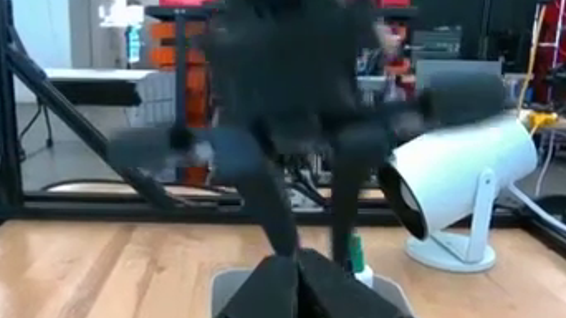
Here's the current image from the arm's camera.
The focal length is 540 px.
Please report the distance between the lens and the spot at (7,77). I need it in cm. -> About 68.9 cm.
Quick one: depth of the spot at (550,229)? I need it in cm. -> Approximately 71.6 cm.
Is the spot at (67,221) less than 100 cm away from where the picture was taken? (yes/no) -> Yes
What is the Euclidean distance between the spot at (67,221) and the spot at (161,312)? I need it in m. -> Approximately 0.295 m.
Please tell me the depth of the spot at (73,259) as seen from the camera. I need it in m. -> Depth: 0.605 m.
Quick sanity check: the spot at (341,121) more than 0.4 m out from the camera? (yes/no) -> No
